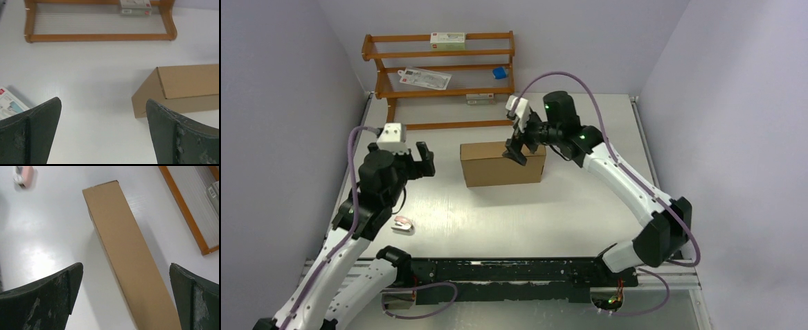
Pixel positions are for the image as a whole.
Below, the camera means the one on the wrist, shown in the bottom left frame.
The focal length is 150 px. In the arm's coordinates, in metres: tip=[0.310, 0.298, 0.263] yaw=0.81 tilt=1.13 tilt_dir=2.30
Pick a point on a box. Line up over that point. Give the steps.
Box: at (127, 252)
Spot straight below the gripper: (120, 272)
Offset right in the image ≈ 0.010 m
Offset up in the image ≈ 0.030 m
Image right, in the arm's axes = (cos(yaw), sin(yaw)) = (cos(0.81), sin(0.81)) = (0.689, 0.724)
Image up, in the arm's axes = (-sin(yaw), cos(yaw)) = (-0.724, 0.689)
Move = offset right · image right + offset up · image up = 0.010 · (0.689, 0.724) + 0.030 · (-0.724, 0.689) = (-0.015, 0.028) m
Target = tip + move = (0.310, 0.298) + (-0.015, 0.028) = (0.295, 0.326) m
Distance to move = √((-0.015)² + 0.028²) = 0.032 m
Already lined up (within 0.02 m)? 0.032 ≥ 0.02, so no
